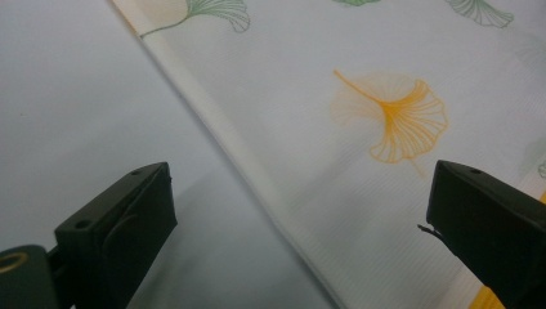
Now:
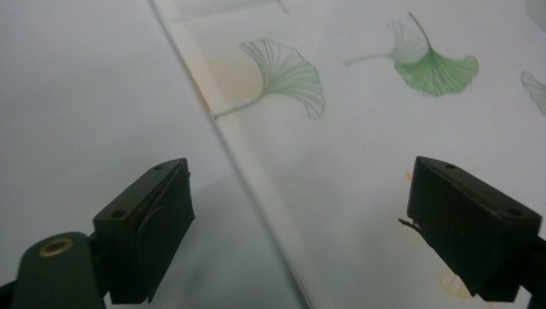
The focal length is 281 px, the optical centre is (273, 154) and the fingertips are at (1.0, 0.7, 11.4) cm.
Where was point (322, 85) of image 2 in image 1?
[246, 4]
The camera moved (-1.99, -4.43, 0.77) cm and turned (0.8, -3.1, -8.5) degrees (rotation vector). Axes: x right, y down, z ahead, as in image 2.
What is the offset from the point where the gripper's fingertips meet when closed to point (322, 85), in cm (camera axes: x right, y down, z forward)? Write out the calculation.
Match in image 1: (246, 4)
Lens distortion: small
Corrected for the turn = (246, 4) rotated by (-0.8, 3.1, 8.5) degrees = (283, 8)
Disparity in y = 8 − 85 = -77 px
Pixels from centre = 8 − 154 = -146 px
Depth = (focal length × move down − pixels from centre × move ahead) / disparity = (281 × (-4.43) − (-146) × 0.77) / (-77) = (-1244.83 − (-112.42)) / (-77) = -1132.41 / (-77) = 14.7 cm
Right of the camera = (x − centre x) × depth / focal length = (322 − 273) × 14.7 / 281 = 2.6 cm
Down from the camera = (y − centre y) × depth / focal length = (85 − 154) × 14.7 / 281 = -3.6 cm
From the fingertips = (right, down, depth) − fingertips = (2.6, -3.6, 14.7) − (1.0, 0.7, 11.4) = (1.6, -4.3, 3.3) cm
If I closed now, would that point be between the fingertips? no
